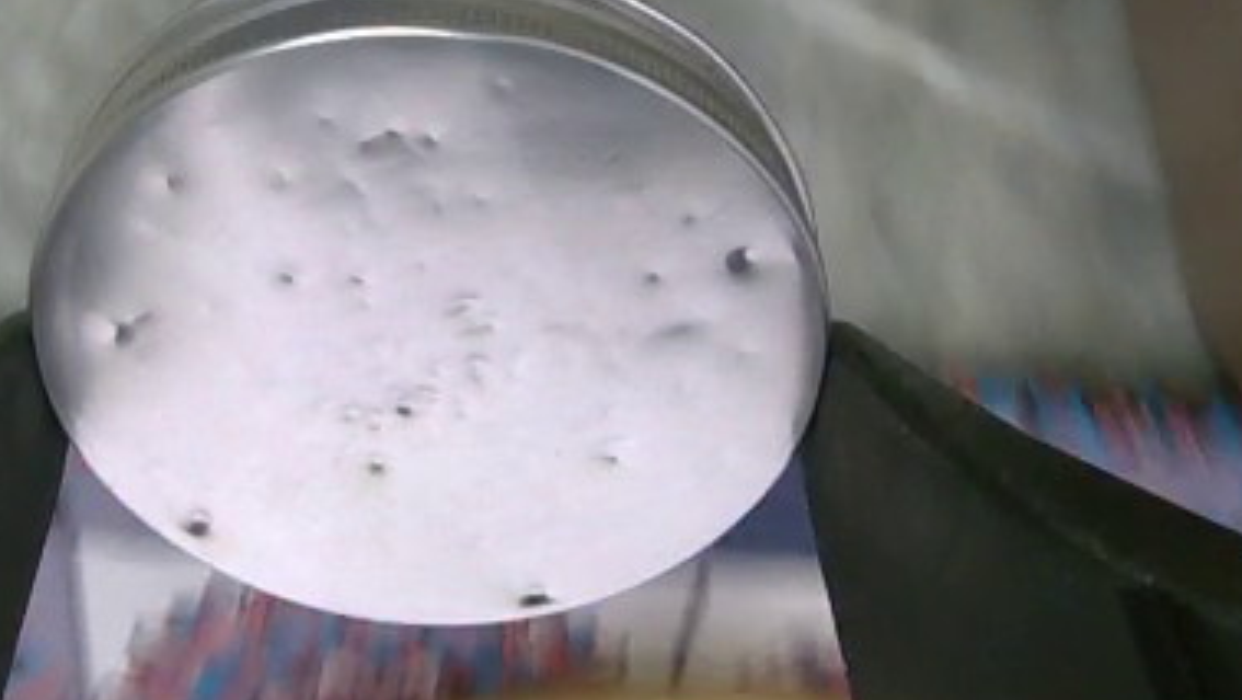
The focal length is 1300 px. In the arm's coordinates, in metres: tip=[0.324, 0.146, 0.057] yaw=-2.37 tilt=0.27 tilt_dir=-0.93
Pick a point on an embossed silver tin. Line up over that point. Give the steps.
Embossed silver tin: pixel (432, 317)
Going straight down, the gripper lands at: (429, 349)
Offset right in the picture ≈ 0.001 m
Offset up in the picture ≈ 0.011 m
Picture right, in the arm's axes = (cos(yaw), sin(yaw)) = (cos(-2.37), sin(-2.37)) = (-0.717, -0.697)
Picture up, in the arm's axes = (-sin(yaw), cos(yaw)) = (0.697, -0.717)
Move = offset right × picture right + offset up × picture up = 0.001 × (-0.717, -0.697) + 0.011 × (0.697, -0.717) = (0.007, -0.009) m
New position = tip + move = (0.324, 0.146) + (0.007, -0.009) = (0.331, 0.137) m
Distance to move = √(0.007² + (-0.009)²) = 0.011 m
Already lined up (within 0.02 m)? 0.011 < 0.02, so yes
